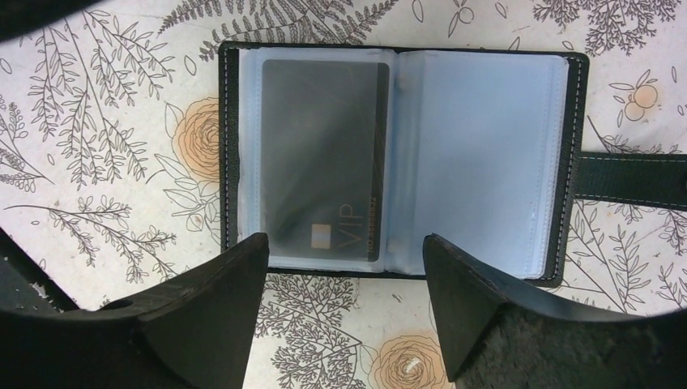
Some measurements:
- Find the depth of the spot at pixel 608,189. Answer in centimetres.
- 15.5 cm from the camera.
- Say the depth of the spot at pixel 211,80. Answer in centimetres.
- Maybe 16.0 cm.
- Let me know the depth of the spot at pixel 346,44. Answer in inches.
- The depth is 6.1 in.
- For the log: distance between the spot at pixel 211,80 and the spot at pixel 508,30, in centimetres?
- I'd say 13.4 cm.
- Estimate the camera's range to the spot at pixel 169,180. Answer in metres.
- The spot at pixel 169,180 sits about 0.167 m away.
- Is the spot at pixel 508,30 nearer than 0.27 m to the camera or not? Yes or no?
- yes
